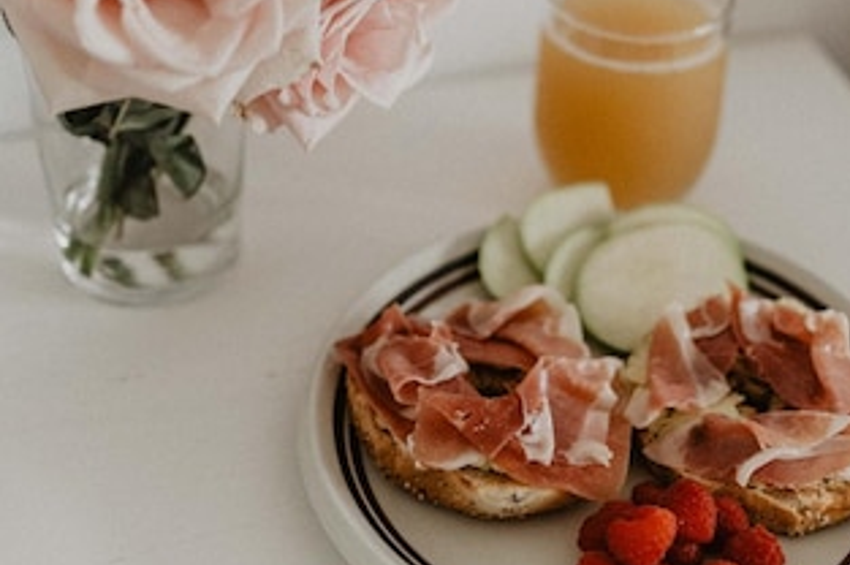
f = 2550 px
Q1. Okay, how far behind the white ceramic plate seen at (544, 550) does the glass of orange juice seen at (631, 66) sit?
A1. About 0.160m

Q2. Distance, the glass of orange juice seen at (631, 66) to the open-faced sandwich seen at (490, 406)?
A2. About 0.217m

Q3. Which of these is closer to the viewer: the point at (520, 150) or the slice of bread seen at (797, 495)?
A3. The slice of bread seen at (797, 495)

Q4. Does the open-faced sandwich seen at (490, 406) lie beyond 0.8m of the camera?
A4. Yep

